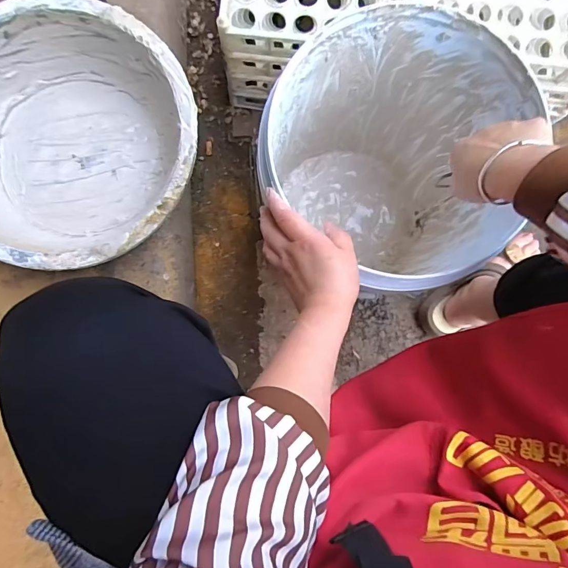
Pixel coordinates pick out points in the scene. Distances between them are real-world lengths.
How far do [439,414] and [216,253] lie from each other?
1.672ft

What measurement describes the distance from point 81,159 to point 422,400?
630 millimetres

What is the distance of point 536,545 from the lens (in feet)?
0.908

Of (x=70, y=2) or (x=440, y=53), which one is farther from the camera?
(x=70, y=2)

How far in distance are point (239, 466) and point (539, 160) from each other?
1.091ft

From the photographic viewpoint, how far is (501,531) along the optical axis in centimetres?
28.4

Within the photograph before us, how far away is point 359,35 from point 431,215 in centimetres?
32.2

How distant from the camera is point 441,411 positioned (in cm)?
41.5

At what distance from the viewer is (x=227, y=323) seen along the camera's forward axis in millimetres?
769

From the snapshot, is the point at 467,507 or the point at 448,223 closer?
the point at 467,507

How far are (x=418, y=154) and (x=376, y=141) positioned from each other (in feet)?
0.254

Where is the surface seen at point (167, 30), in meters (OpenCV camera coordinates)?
(-0.203, -0.435, 0.698)

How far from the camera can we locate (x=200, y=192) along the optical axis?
79.0 centimetres

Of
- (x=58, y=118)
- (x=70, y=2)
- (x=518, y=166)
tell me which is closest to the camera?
(x=518, y=166)

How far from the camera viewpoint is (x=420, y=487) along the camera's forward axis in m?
0.337

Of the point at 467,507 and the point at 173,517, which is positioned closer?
the point at 173,517

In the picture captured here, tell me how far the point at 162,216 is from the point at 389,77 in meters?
0.369

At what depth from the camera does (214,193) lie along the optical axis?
31.42 inches

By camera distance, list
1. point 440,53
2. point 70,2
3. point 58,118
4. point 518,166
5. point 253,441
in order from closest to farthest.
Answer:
point 253,441
point 518,166
point 440,53
point 70,2
point 58,118

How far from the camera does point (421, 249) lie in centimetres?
70.1

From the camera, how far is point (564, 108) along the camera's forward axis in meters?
0.719

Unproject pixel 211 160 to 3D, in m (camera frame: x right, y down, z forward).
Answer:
(-0.146, -0.243, 0.802)

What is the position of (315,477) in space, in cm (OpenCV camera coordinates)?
(2.0, 13.0, 26.8)
